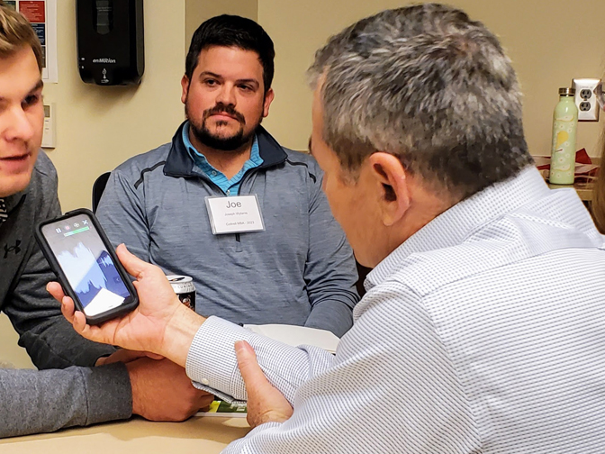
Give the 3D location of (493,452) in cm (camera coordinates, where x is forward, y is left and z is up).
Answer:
(80, -19, -22)

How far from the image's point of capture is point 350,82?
3.14 ft

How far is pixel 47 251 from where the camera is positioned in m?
1.22

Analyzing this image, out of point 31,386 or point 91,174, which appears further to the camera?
point 91,174

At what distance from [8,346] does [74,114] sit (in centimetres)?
97

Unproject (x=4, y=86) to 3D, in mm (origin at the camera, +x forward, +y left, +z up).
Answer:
(1404, 534, 252)

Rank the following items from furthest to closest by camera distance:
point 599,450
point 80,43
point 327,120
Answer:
1. point 80,43
2. point 327,120
3. point 599,450

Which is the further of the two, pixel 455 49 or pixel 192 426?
pixel 192 426

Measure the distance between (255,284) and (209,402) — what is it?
3.75ft

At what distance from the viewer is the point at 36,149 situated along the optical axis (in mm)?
1519

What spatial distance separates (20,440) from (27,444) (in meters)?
0.02

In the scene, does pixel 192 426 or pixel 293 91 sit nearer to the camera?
pixel 192 426

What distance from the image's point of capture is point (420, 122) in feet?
3.03

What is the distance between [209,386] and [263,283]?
3.99 feet

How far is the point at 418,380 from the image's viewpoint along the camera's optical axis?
0.80m

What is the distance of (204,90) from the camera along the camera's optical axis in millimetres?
2559

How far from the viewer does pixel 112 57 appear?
2.79 m

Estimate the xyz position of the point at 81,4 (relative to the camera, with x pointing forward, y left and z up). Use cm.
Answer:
(280, 79, 79)

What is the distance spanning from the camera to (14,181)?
4.76 ft

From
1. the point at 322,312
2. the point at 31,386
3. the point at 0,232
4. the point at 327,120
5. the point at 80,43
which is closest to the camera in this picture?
the point at 327,120

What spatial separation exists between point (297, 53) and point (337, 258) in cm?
128

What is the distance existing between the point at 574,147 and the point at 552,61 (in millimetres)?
519

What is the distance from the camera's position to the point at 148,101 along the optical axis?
2913mm
